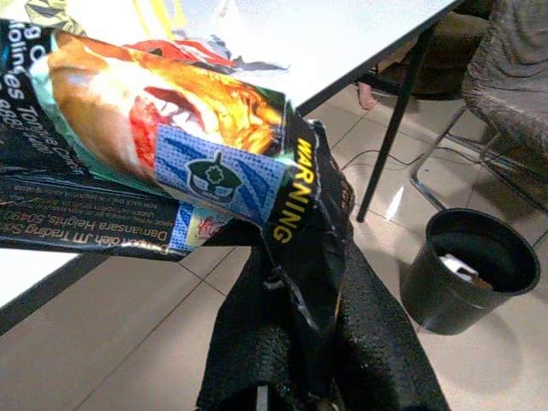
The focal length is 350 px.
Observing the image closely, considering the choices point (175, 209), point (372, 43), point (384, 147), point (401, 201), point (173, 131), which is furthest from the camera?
point (401, 201)

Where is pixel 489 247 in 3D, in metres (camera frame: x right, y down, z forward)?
(0.542, 0.117, 0.882)

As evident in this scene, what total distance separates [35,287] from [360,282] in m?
0.172

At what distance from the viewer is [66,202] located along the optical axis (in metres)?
0.084

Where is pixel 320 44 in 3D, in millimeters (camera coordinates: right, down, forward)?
(52, -176, 392)

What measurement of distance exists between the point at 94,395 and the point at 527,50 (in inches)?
53.94

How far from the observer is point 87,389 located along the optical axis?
768 mm

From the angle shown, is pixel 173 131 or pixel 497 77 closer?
pixel 173 131

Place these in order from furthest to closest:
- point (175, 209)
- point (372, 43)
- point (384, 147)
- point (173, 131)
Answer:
point (384, 147) → point (372, 43) → point (175, 209) → point (173, 131)

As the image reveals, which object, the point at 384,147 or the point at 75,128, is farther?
the point at 384,147

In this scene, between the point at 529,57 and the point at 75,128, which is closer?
the point at 75,128

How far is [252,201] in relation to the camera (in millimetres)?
60

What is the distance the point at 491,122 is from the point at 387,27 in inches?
26.28

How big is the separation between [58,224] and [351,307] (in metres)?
0.068

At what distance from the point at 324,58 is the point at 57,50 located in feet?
1.122

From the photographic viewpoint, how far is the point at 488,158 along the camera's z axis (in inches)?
53.56

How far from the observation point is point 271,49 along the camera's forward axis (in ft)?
1.231

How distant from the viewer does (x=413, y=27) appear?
1.478 feet

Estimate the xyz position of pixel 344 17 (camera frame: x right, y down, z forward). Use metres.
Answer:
(0.092, -0.239, 0.457)

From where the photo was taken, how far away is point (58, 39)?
0.061 meters

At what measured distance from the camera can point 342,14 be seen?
464 millimetres

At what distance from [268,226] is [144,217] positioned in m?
0.034

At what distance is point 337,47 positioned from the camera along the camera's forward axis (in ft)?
1.273
